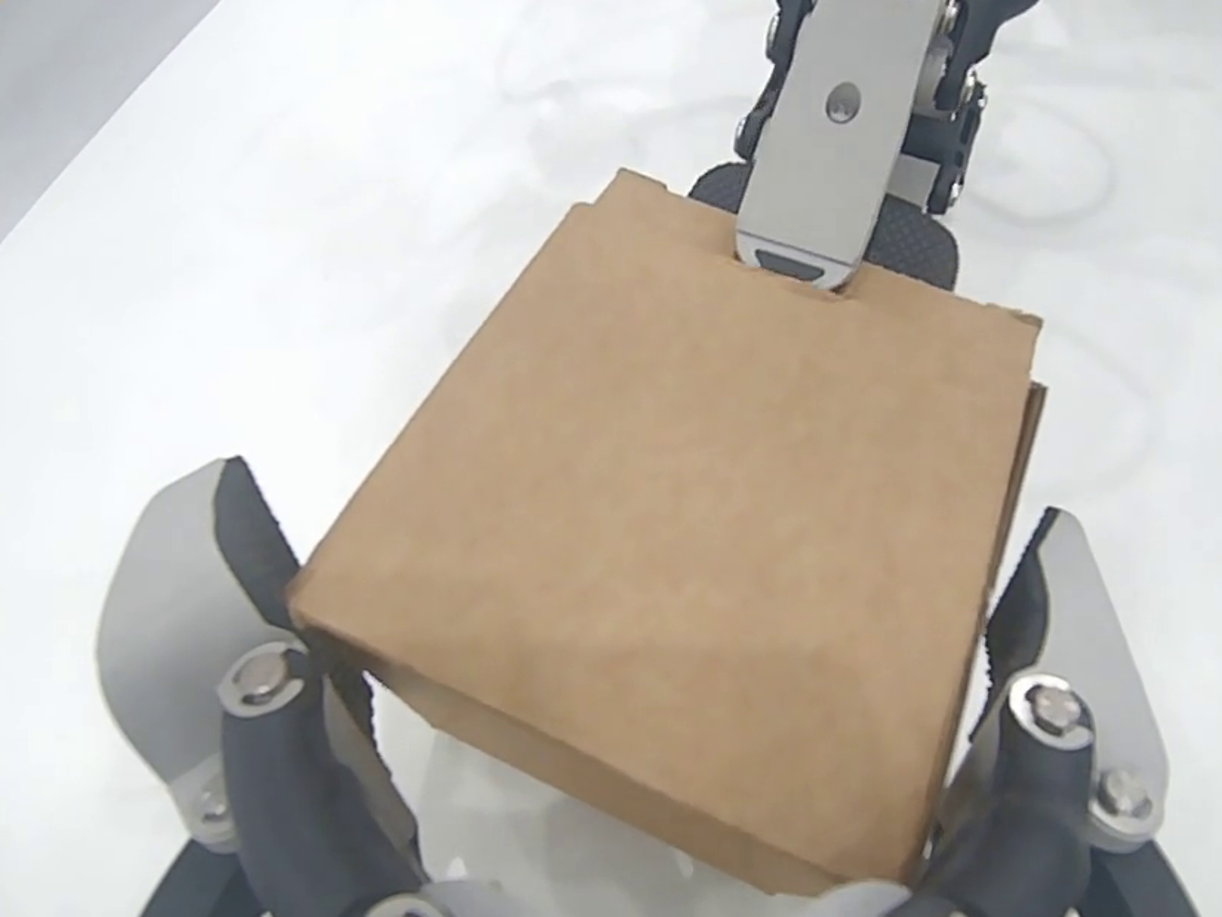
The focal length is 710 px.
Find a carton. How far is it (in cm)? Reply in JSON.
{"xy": [688, 516], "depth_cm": 9.8}
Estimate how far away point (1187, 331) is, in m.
0.221
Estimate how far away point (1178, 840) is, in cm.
15.0
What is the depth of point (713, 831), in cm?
8.6
